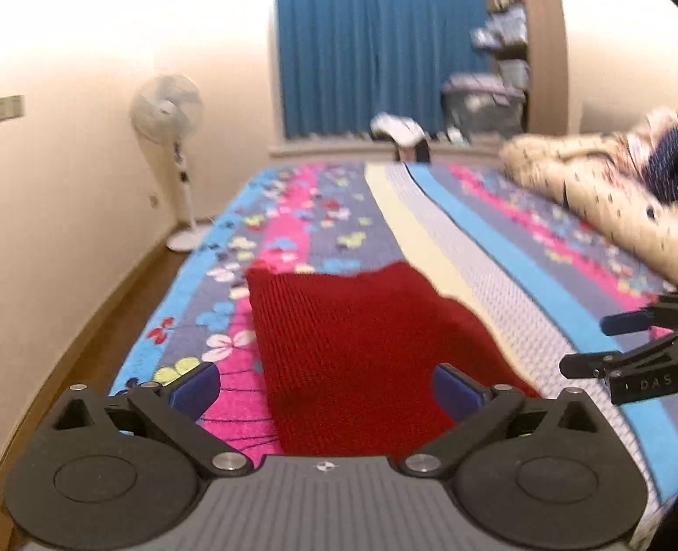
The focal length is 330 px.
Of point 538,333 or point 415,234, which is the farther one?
point 415,234

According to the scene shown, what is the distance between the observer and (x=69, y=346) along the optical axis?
100.3 centimetres

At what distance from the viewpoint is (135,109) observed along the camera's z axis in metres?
1.454

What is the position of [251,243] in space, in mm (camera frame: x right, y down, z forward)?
(-209, -77, 767)

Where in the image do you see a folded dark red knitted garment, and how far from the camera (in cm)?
[359, 345], 31.5 cm

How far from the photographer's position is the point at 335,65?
7.539 feet

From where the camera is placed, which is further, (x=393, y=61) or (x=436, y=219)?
(x=393, y=61)

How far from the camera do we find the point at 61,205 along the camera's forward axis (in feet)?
3.222

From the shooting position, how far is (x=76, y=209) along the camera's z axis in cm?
108.8

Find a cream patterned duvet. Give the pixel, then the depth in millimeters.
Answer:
(602, 199), 814 millimeters

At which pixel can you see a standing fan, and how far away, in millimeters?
(167, 111), 1505 millimeters

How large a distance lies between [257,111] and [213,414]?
2.023 metres

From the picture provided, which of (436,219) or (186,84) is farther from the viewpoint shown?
(186,84)

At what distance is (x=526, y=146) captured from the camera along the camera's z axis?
1261 mm

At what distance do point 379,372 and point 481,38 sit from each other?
3075 millimetres

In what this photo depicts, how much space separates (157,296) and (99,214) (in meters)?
0.518

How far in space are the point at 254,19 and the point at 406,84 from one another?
135.7 cm

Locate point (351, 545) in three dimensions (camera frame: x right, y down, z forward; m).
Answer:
(0.002, 0.042, 0.039)

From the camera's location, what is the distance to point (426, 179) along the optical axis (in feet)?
4.381

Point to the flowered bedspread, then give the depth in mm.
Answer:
[293,230], 833 mm

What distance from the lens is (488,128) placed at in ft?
6.847
